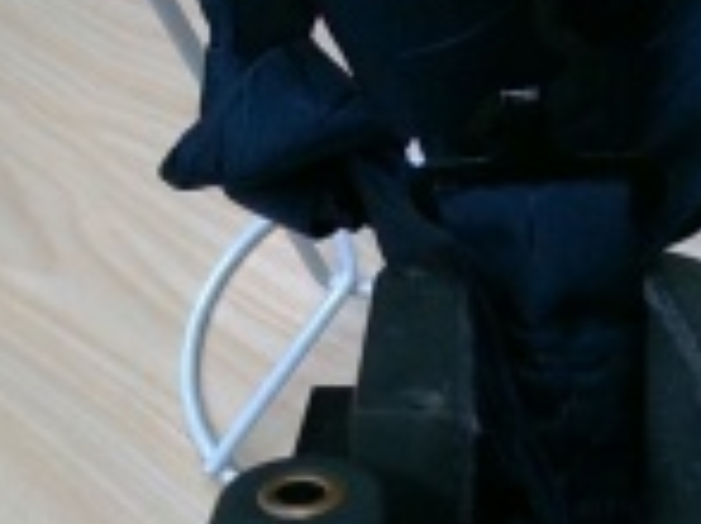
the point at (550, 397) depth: 9 cm
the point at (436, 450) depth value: 7 cm
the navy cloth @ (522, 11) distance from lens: 8 cm
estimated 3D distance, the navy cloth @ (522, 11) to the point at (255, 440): 25 cm
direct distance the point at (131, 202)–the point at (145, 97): 5 cm
